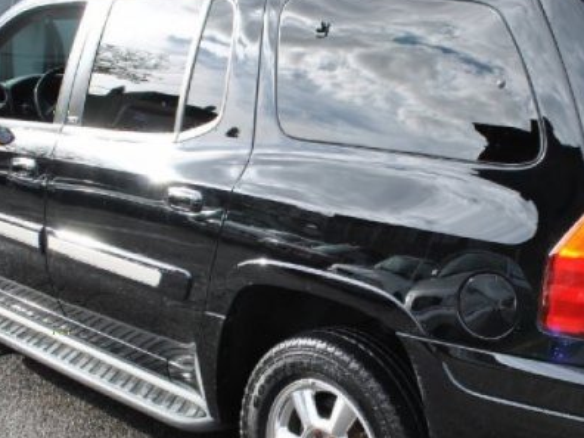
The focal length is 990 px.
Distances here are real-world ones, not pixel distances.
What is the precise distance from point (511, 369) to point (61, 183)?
211cm

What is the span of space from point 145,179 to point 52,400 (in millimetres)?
1395

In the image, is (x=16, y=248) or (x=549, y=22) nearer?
(x=549, y=22)

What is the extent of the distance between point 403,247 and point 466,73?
1.71 ft

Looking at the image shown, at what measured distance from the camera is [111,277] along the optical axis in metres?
3.76

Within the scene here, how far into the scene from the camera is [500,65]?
2701 millimetres

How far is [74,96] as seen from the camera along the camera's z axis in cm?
404

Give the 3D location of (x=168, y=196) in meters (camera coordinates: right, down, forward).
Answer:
(-0.42, -0.08, 3.45)

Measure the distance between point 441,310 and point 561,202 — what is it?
43 centimetres

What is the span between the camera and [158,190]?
11.5ft

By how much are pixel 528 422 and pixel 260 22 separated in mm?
1624

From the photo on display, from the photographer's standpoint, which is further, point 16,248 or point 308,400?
point 16,248

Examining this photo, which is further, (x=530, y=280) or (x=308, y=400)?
(x=308, y=400)

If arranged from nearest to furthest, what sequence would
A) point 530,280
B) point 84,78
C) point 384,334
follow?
point 530,280, point 384,334, point 84,78

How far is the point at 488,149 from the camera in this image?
8.79 feet

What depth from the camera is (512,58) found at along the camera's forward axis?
8.79ft

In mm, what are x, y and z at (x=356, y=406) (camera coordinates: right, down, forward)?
(190, 553, 2886)

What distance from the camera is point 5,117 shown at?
4.49 m

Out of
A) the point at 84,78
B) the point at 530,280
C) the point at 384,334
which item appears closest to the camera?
the point at 530,280

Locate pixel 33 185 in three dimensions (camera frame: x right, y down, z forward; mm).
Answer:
(-1058, -137, 4115)

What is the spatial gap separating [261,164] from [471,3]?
0.85m

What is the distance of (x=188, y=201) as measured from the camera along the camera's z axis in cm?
337

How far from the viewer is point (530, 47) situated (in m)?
2.64
